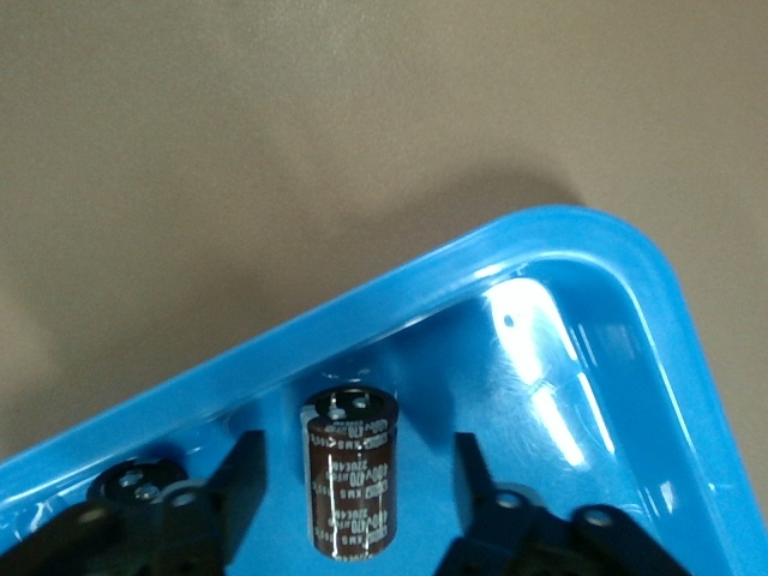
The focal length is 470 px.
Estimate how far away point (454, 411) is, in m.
0.159
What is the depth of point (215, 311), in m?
0.153
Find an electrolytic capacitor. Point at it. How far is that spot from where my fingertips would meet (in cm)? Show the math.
Where the fingertips would meet: pixel (358, 469), depth ≈ 16.4 cm
Electrolytic capacitor: pixel (352, 487), depth ≈ 13.1 cm
Ahead = object depth − fingertip depth = 13.1 − 16.4 = -3.3 cm
Right of the fingertips ≈ 0.0 cm
Down from the fingertips ≈ -0.7 cm
Total distance = √(ahead² + right² + down²) = √((-3.3)² + 0.0² + (-0.7)²) = 3.4 cm
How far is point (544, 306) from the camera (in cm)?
14.9
